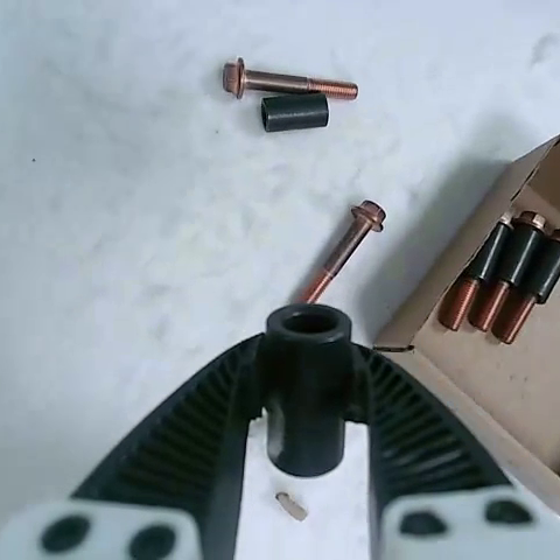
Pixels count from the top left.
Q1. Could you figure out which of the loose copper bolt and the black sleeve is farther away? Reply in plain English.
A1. Farther: the loose copper bolt

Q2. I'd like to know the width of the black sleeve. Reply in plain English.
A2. 0.9 in wide.

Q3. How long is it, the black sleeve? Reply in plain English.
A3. Roughly 1.6 in.

